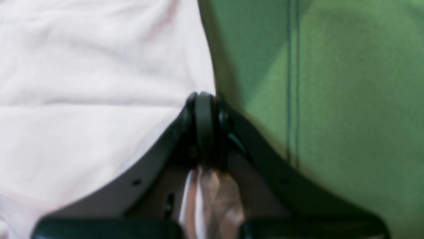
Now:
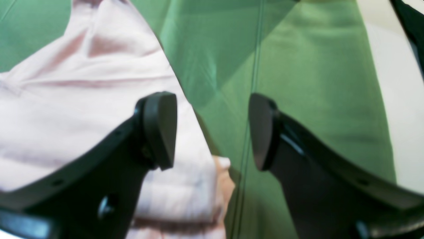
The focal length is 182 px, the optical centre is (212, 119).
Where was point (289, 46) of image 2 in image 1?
[357, 19]
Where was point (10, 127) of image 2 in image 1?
out of view
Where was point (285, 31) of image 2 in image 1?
out of view
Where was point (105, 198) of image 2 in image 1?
on the gripper
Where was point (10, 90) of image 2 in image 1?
out of view
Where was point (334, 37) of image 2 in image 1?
out of view
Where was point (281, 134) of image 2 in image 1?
on the gripper
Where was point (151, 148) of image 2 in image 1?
on the gripper
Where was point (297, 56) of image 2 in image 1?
[375, 40]
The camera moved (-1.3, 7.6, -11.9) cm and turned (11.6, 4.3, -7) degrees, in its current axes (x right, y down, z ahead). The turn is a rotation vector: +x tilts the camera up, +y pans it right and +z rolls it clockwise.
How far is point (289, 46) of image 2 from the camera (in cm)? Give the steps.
Same point in image 1: (357, 19)
Lens distortion: small
Corrected for the turn = (357, 19) rotated by (-11.6, -4.3, 7) degrees = (334, 81)
Disparity in x = 334 - 289 = 45 px
Pixels from centre = 334 - 212 = 122 px
Depth = (focal length * move right - pixels from centre * move ahead) / disparity = (182 * (-1.3) - 122 * (-11.9)) / 45 = (-236.6 - (-1451.8)) / 45 = 1215.2 / 45 = 27.0 cm
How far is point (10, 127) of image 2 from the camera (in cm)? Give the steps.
Same point in image 1: out of view, so can't triangulate
Estimated depth ~ 18.4 cm
